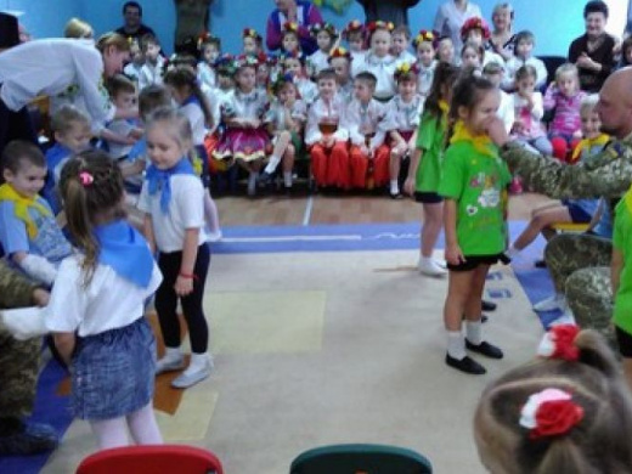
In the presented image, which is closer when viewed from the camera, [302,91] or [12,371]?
[12,371]

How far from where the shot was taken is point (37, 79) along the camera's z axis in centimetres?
423

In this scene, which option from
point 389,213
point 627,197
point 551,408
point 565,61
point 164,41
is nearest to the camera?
point 551,408

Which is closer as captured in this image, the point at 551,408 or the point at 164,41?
the point at 551,408

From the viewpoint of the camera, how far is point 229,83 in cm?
648

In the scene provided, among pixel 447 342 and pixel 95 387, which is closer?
pixel 95 387

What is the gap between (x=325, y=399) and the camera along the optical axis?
2989mm

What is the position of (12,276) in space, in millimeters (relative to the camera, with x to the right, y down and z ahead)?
(-1030, 135, 2635)

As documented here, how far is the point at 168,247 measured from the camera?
2969mm

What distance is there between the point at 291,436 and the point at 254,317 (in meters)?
1.12

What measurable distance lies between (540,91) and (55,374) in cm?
501

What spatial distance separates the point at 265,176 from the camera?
20.9 ft

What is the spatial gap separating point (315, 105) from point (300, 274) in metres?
2.39

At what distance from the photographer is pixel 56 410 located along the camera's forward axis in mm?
3030

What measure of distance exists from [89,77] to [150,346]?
8.40ft

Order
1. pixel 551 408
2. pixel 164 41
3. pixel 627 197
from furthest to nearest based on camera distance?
pixel 164 41
pixel 627 197
pixel 551 408

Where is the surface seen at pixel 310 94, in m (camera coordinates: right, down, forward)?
(-0.05, -1.23, 6.48)

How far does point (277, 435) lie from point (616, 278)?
1.32 meters

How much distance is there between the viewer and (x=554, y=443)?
3.58 ft

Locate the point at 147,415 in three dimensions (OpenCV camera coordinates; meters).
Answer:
(-0.52, 0.55, 2.35)

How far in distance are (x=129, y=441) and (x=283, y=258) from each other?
216 cm

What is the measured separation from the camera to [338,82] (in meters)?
6.44

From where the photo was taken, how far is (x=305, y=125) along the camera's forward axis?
6404 millimetres
